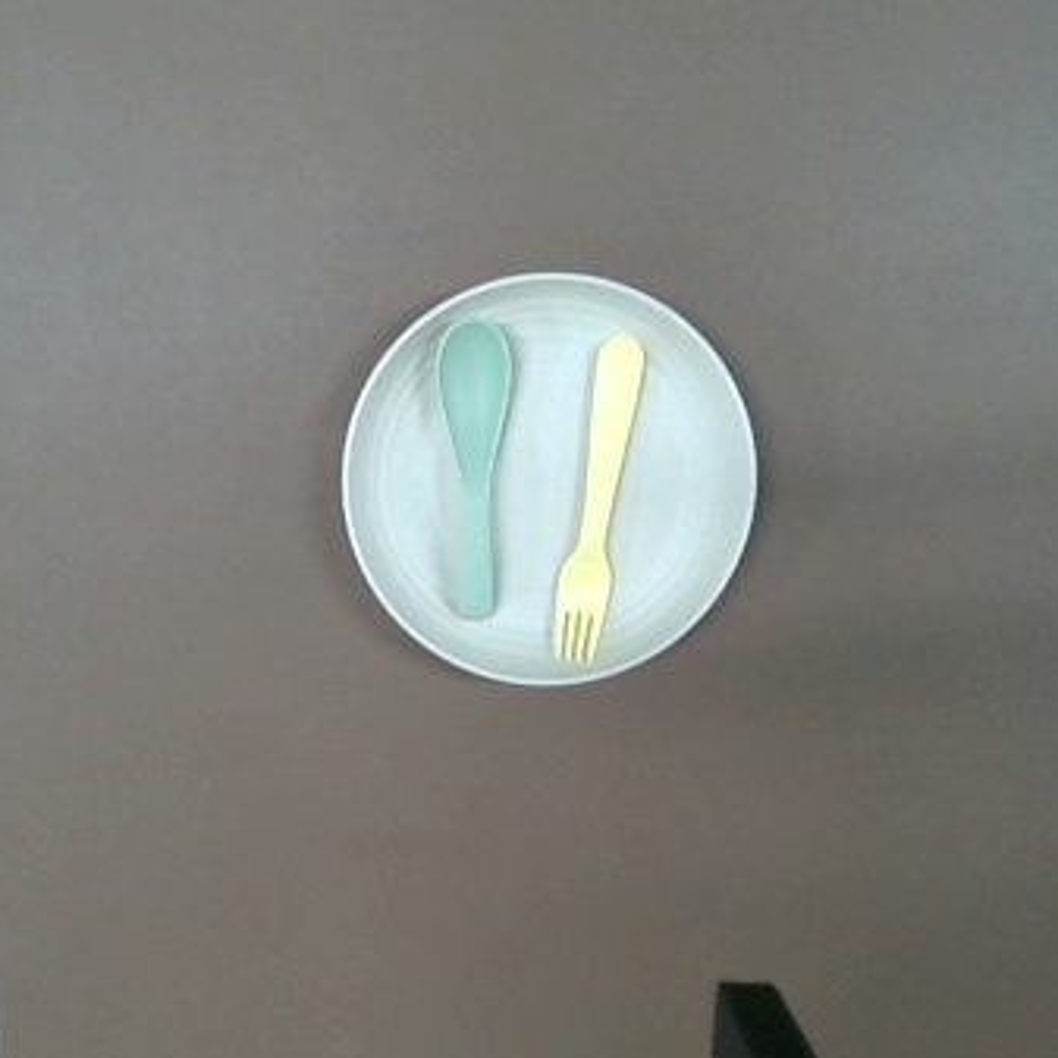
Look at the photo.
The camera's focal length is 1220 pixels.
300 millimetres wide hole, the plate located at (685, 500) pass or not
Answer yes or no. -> yes
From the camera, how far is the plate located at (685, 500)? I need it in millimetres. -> roughly 609 millimetres
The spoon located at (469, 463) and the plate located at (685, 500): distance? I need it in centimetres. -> roughly 11.1 centimetres
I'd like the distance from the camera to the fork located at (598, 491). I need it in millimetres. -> roughly 603 millimetres
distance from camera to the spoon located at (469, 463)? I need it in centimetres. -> roughly 59.6 centimetres
